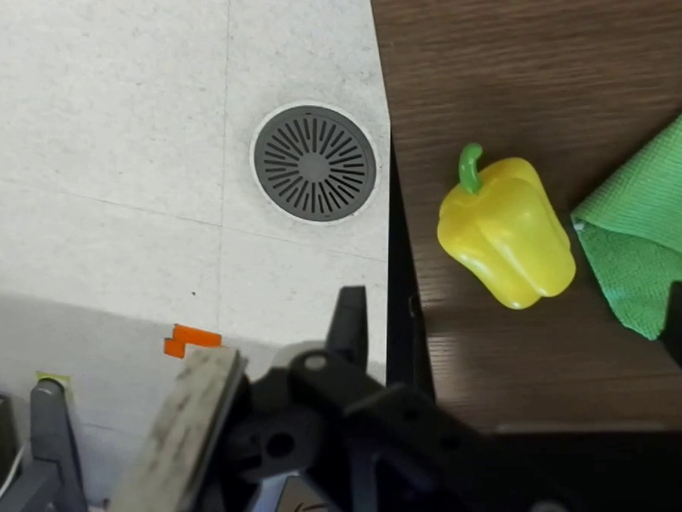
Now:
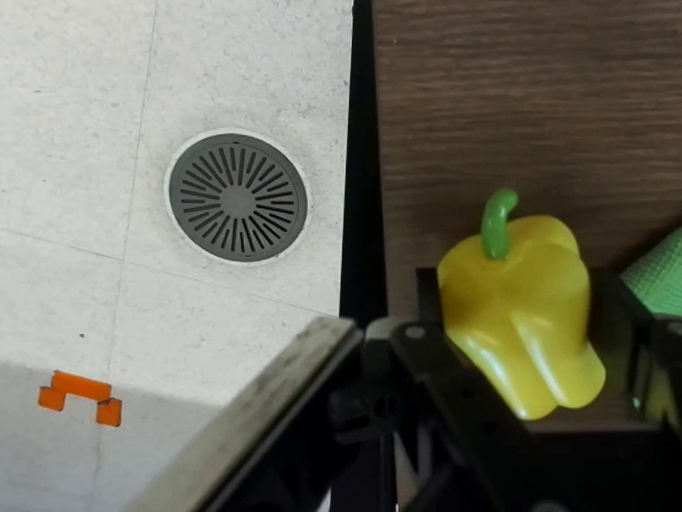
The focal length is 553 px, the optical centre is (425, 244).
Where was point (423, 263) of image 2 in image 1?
[432, 203]
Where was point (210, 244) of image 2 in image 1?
[293, 208]
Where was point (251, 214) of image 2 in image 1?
[326, 178]
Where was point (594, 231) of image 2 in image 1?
[563, 168]
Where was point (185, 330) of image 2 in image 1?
[278, 286]
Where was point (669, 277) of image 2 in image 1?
[615, 202]
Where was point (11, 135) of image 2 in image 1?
[121, 123]
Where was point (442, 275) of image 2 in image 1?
[442, 210]
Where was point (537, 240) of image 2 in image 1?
[503, 176]
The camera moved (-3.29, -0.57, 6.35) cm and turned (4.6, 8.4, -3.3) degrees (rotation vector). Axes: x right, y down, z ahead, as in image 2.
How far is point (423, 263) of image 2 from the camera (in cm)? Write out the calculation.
Same point in image 1: (432, 203)
Lens distortion: small
Corrected for the turn = (432, 203) rotated by (-4.6, -8.4, 3.3) degrees = (352, 245)
Shift in x = 352 − 423 = -71 px
Pixels from centre = 352 − 425 = -73 px
Depth = (focal length × move right − pixels from centre × move ahead) ÷ shift = (553 × (-3.29) − (-73) × 6.35) ÷ (-71) = (-1819.37 − (-463.55)) ÷ (-71) = -1355.82 ÷ (-71) = 19.1 cm
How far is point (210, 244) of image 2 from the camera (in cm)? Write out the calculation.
Same point in image 1: (293, 208)
Lens distortion: small
Corrected for the turn = (293, 208) rotated by (-4.6, -8.4, 3.3) degrees = (205, 242)
Shift in x = 205 − 210 = -5 px, too small to triangulate
Depth by eye ≈ 98.2 cm
